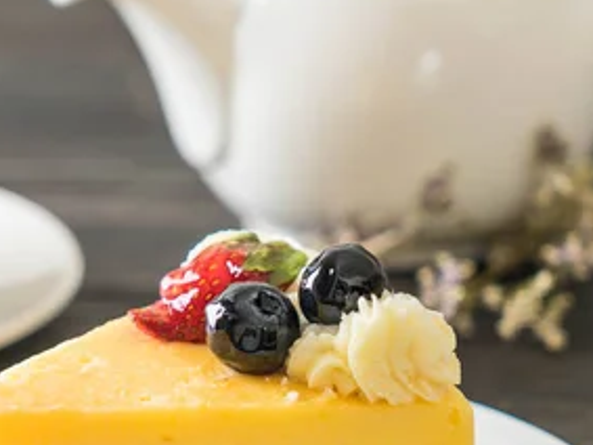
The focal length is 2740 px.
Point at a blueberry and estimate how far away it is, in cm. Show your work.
Location: (252, 328)
Endpoints: (206, 313), (294, 341)
Span in pixels = sqrt((294 - 206)^2 + (341 - 313)^2) = 92 px
Physical span: about 1.8 cm
Distance = focal length * physical span / span in pixels = 2740 * 1.8 / 92 = 53.6 cm
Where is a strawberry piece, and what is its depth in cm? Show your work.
Location: (214, 280)
Endpoints: (137, 324), (283, 242)
Span in pixels = sqrt((283 - 137)^2 + (324 - 242)^2) = 167 px
Physical span: about 3.4 cm
Distance = focal length * physical span / span in pixels = 2740 * 3.4 / 167 = 55.8 cm
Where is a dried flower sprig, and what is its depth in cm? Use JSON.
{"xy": [520, 250], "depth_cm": 71.2}
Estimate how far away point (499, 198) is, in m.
0.71
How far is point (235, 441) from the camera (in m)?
0.53
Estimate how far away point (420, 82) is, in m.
0.69
